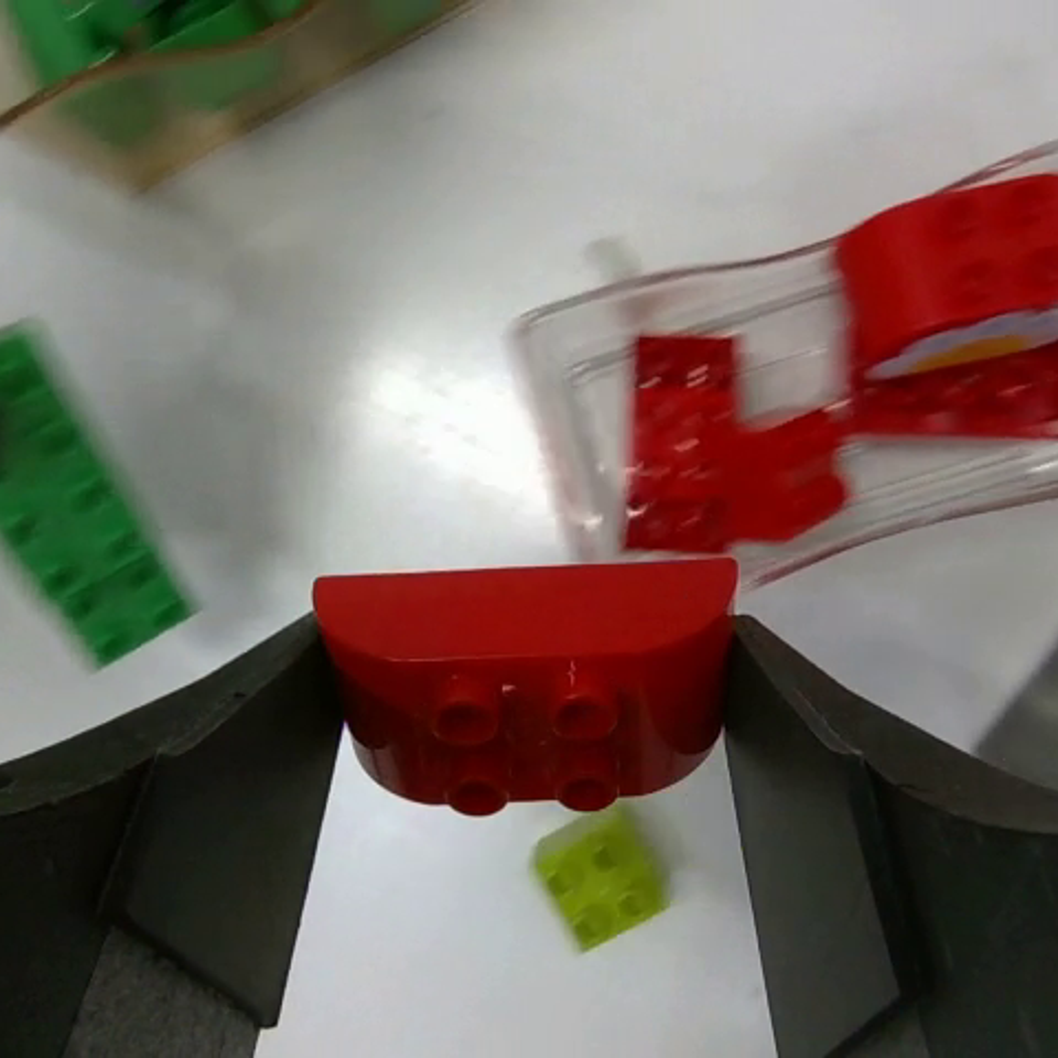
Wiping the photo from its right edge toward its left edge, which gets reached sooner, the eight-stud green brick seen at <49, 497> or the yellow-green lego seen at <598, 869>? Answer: the yellow-green lego
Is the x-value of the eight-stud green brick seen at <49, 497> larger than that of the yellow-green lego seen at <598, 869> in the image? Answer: no
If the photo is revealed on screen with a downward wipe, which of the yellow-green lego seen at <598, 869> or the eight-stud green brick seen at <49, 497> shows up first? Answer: the eight-stud green brick
